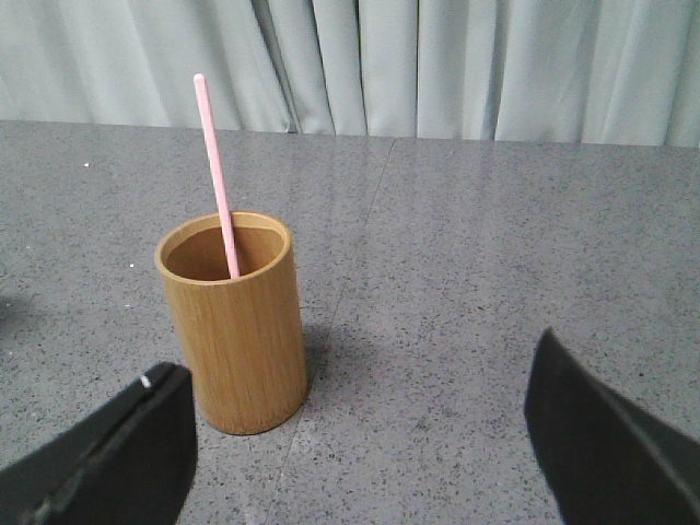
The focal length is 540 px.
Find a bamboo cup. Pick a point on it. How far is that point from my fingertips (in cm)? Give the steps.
Where the fingertips would meet: pixel (360, 397), depth ≈ 11.7 cm
Bamboo cup: pixel (236, 325), depth ≈ 31.4 cm
Ahead = object depth − fingertip depth = 31.4 − 11.7 = 19.7 cm
Right of the fingertips ≈ -6.7 cm
Down from the fingertips ≈ 1.2 cm
Distance = √(ahead² + right² + down²) = √(19.7² + (-6.7)² + 1.2²) = 20.8 cm
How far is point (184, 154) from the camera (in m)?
0.758
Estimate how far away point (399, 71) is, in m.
0.723
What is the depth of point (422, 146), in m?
0.750
